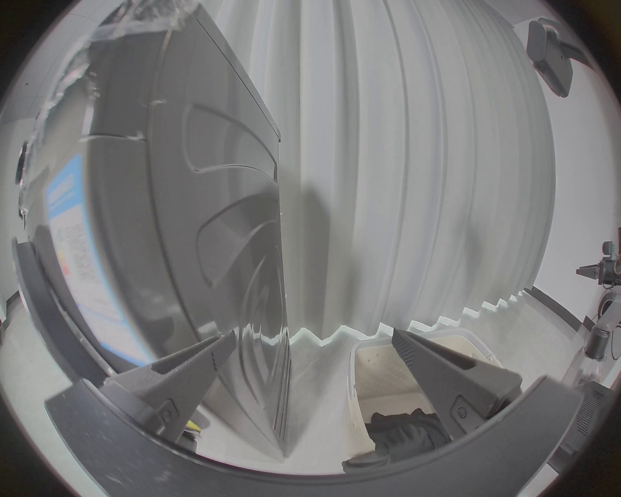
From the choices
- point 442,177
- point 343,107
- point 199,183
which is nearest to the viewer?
point 199,183

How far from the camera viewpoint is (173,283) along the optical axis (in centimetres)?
7.2

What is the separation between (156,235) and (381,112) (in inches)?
27.39

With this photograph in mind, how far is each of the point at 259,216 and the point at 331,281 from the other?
0.448 m

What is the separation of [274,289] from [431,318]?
2.892 feet

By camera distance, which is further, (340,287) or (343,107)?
(340,287)

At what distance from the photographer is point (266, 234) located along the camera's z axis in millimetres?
275

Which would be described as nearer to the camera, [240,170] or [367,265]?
[240,170]

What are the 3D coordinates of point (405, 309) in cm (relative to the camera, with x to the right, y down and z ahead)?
(45.0, 28.7, 70.2)

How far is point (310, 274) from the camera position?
0.662 metres

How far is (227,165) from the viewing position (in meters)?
0.131

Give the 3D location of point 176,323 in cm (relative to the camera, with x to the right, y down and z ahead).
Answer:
(-7.1, 4.0, 7.1)

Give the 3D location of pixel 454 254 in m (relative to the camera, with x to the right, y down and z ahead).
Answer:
(0.658, 0.028, 0.620)

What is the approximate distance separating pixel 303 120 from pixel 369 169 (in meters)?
0.291

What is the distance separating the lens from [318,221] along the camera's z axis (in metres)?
0.576

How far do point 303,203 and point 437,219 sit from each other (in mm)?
512

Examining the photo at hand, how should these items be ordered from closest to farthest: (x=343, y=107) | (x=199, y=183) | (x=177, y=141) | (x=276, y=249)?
(x=177, y=141) < (x=199, y=183) < (x=276, y=249) < (x=343, y=107)

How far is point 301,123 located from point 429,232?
0.625 meters

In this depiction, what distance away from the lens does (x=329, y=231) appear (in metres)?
0.553

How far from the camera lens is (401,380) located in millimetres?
422

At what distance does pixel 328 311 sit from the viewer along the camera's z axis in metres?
0.676

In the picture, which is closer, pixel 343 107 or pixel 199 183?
pixel 199 183

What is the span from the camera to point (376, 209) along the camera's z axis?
582 mm
